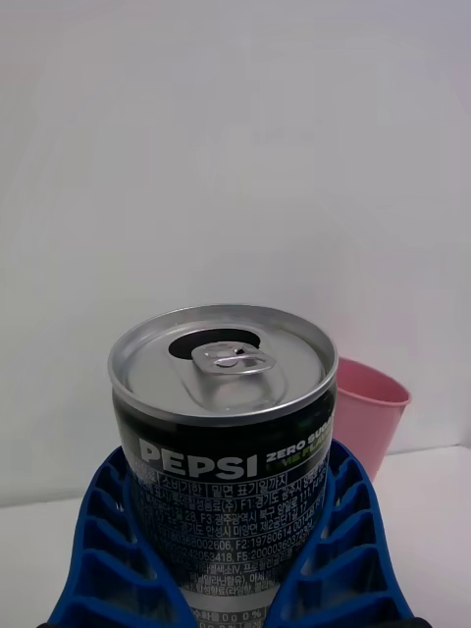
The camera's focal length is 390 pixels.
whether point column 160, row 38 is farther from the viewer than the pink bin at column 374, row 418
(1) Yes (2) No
2

